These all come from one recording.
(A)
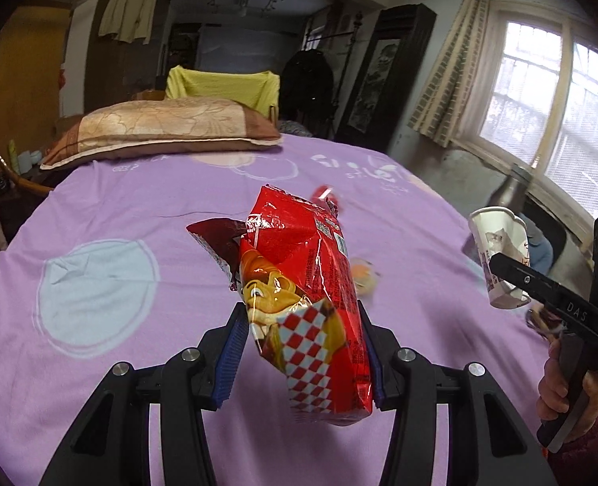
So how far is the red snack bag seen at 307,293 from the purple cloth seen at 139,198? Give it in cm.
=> about 35.3 cm
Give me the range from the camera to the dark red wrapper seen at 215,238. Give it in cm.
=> about 11.3 cm
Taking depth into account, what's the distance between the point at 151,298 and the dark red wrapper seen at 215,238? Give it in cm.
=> about 14.4 cm
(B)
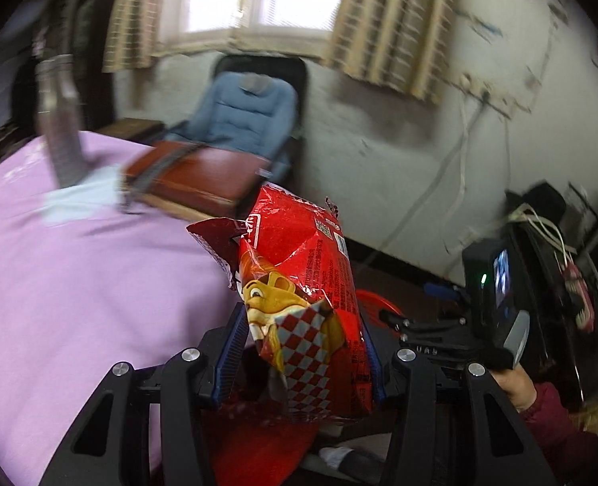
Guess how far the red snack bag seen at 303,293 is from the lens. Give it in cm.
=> about 9.0 cm
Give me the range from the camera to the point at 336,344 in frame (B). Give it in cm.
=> about 8.3 cm
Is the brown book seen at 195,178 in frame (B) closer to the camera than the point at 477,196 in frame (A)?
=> yes
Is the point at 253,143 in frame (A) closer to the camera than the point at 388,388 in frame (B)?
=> no
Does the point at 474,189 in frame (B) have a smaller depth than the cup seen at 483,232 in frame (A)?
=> no
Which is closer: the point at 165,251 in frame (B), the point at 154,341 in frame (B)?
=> the point at 154,341 in frame (B)
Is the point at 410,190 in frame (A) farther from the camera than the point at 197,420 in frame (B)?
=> yes
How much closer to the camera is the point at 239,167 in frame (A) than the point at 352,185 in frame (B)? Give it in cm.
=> 56.7 cm
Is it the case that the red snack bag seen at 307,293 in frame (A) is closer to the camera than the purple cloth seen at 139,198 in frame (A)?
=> yes
